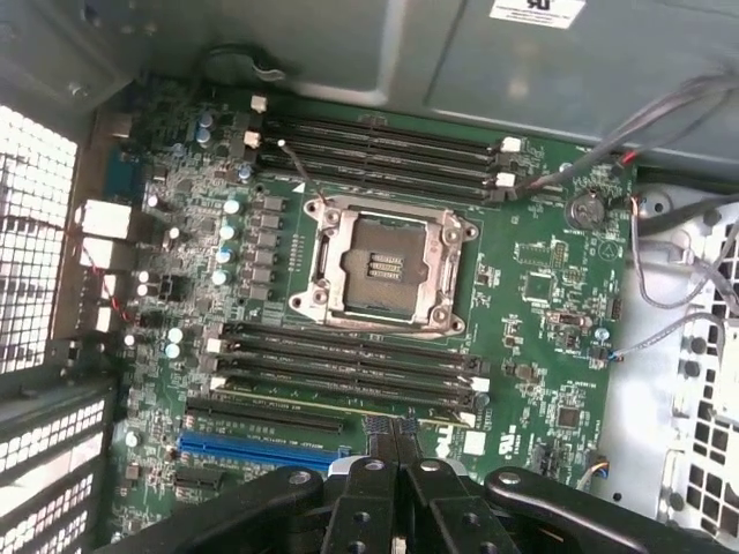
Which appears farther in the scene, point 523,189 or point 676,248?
point 676,248

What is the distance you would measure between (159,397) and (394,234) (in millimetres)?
166

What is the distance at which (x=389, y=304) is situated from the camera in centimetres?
26.4

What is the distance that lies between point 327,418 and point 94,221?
16.5cm

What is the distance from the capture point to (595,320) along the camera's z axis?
271 mm

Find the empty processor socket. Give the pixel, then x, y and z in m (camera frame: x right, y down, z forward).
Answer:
(380, 262), at (0.007, -0.012, 0.266)

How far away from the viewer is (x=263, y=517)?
85 millimetres

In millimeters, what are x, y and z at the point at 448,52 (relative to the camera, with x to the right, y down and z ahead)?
(36, -103, 201)

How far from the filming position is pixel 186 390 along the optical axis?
0.263m

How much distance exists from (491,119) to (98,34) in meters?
0.199

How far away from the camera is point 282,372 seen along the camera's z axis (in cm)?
26.1

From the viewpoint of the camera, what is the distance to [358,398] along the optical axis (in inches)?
10.45

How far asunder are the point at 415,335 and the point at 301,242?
0.280 feet

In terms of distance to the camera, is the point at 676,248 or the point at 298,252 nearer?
the point at 298,252

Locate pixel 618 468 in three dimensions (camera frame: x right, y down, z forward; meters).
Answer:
(0.155, 0.115, 0.279)

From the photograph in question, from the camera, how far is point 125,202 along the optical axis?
0.842 ft

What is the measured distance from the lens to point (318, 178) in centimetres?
26.6
